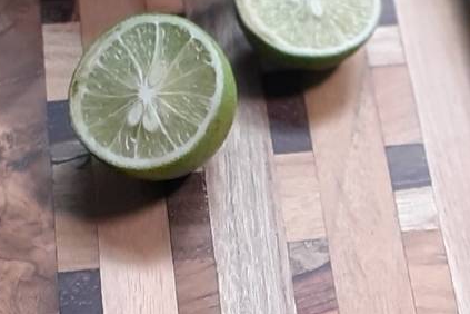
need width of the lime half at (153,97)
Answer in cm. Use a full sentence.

The real width of the lime half at (153,97) is roughly 4.8 centimeters.

